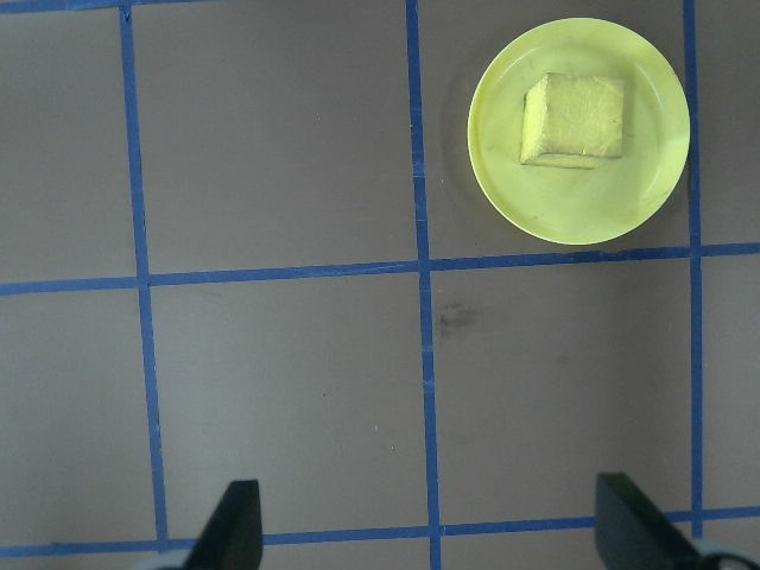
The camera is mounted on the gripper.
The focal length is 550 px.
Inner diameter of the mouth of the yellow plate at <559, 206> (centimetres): 17 cm
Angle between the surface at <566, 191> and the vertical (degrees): 88°
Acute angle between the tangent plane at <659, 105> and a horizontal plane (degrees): 29°
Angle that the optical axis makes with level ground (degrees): 86°
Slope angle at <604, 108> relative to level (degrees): 2°
